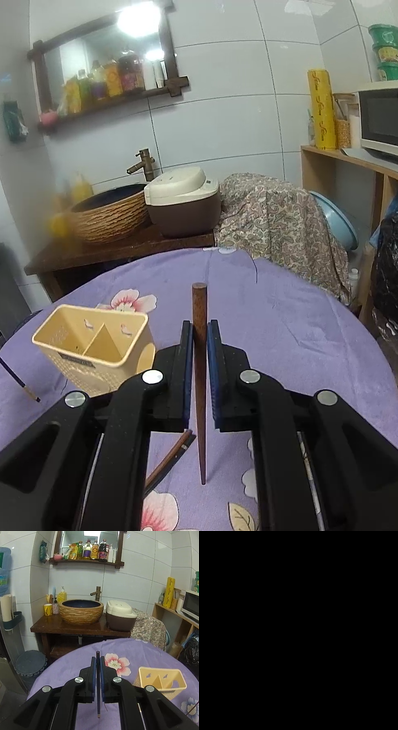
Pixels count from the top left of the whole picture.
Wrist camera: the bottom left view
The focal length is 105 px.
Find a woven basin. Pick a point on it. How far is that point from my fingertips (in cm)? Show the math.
Where the fingertips would meet: pixel (97, 660), depth: about 13.1 cm
Woven basin: pixel (80, 612), depth: about 71.6 cm
Forward = object depth - fingertip depth = 71.6 - 13.1 = 58.5 cm
Right of the fingertips: about -12.1 cm
Down from the fingertips: about -17.9 cm
Straight-line distance = sqrt(forward^2 + right^2 + down^2) = sqrt(58.5^2 + (-12.1)^2 + (-17.9)^2) = 62.4 cm
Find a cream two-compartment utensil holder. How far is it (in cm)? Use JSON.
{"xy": [160, 680], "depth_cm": 25.0}
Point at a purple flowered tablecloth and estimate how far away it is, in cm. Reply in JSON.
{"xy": [140, 654], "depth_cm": 51.9}
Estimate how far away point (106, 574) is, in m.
0.991
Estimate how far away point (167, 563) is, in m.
0.915
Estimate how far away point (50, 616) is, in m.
0.931
